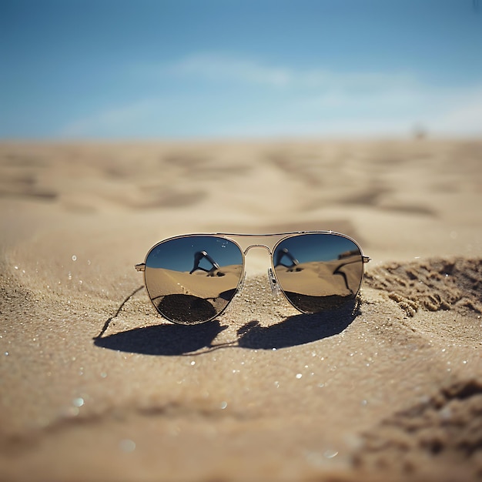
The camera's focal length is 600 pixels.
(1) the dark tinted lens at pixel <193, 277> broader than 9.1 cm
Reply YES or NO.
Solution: NO.
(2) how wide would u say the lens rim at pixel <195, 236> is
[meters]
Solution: About 0.064 m.
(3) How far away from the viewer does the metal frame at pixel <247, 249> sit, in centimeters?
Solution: About 37.3 cm.
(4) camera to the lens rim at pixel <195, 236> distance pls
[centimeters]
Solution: About 36.0 cm.
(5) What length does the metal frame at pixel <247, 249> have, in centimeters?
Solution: About 14.4 cm.
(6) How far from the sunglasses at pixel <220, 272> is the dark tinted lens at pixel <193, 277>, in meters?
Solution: About 0.017 m.
